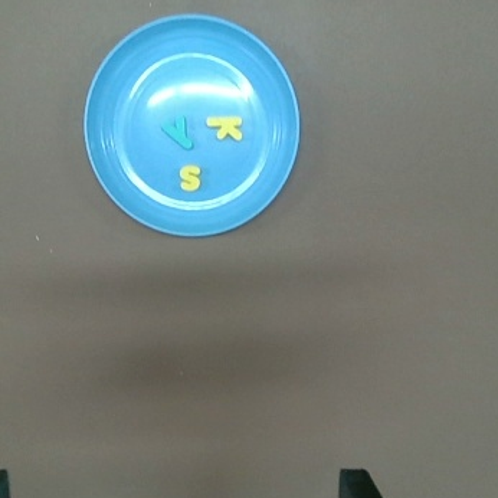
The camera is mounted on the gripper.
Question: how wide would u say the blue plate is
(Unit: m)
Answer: Approximately 0.196 m.

